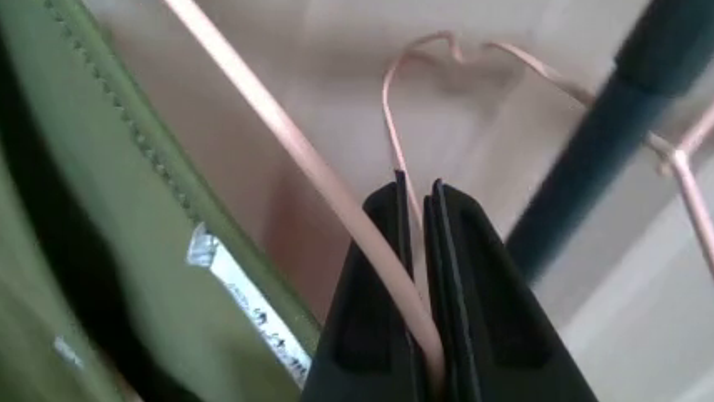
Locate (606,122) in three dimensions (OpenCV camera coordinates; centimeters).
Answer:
(7.5, -2.3, 16.0)

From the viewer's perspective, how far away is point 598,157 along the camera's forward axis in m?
0.17

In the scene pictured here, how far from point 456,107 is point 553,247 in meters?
0.18

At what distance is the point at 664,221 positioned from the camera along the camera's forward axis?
43.5 centimetres

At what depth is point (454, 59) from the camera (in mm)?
325

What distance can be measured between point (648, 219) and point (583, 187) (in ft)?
1.02

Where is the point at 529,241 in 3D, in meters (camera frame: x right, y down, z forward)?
(0.062, 0.014, 0.192)

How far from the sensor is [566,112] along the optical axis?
34.8 cm

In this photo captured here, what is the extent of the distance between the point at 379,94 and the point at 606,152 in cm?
19.7

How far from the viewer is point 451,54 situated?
323 millimetres

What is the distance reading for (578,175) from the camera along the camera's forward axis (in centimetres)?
17.3

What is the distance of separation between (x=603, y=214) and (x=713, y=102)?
4.45 inches

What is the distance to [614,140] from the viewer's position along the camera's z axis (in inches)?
6.31

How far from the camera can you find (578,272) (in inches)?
18.88

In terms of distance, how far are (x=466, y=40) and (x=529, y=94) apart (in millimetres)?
57

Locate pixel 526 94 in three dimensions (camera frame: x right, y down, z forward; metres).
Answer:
(0.107, -0.067, 0.340)

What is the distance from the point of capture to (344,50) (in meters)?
0.32
